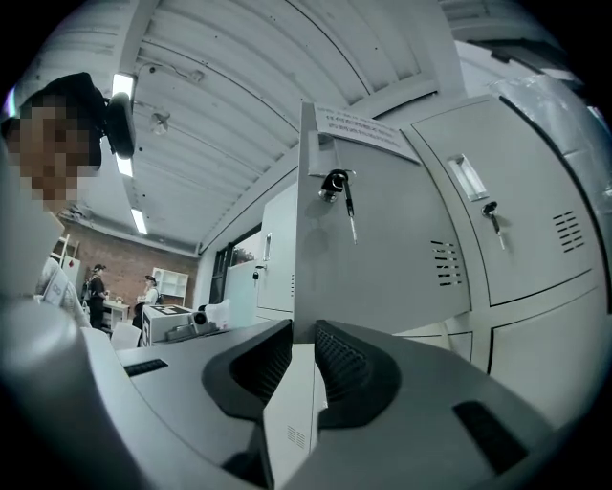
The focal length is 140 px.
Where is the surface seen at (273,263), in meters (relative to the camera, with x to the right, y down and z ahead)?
(-0.098, 0.048, 0.487)

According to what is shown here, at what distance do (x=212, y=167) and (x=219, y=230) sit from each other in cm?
154.6

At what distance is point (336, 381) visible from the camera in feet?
0.232

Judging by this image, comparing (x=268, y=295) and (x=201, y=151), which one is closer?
(x=268, y=295)

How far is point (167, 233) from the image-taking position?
3230 mm

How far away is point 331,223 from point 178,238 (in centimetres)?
517.2

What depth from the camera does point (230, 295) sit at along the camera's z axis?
2580mm

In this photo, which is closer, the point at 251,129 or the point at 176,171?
the point at 251,129

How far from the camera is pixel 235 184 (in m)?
1.851

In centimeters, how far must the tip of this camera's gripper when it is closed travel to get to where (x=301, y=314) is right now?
1.2

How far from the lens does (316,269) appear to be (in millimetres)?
125

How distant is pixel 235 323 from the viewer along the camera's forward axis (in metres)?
2.192

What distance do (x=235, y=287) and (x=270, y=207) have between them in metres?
2.339

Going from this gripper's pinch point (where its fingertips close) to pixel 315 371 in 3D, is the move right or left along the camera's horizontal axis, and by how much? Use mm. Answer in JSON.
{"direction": "right", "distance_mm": 38}

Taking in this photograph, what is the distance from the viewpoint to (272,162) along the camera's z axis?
1.539m

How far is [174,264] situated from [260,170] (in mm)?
4018

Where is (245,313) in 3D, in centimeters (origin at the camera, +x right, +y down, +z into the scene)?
(-87.1, 98.4, 204.8)

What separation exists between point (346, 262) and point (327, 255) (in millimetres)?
18

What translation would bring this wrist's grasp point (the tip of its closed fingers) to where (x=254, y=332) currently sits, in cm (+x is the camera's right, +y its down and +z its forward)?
(-2.2, -0.2, -2.7)

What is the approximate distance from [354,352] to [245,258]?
8.910ft

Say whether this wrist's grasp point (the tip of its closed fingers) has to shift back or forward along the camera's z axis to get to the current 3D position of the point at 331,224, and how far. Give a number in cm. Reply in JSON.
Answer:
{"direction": "forward", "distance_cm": 2.4}

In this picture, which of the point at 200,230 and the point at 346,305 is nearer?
the point at 346,305

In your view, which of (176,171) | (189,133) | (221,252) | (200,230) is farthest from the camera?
(221,252)

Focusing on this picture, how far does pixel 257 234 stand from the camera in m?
2.450

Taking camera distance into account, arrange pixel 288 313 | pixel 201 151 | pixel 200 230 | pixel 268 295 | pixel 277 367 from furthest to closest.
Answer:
pixel 200 230, pixel 201 151, pixel 268 295, pixel 288 313, pixel 277 367

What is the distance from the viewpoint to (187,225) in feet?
9.467

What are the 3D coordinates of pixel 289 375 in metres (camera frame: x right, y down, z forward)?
(-0.033, 0.335, 0.313)
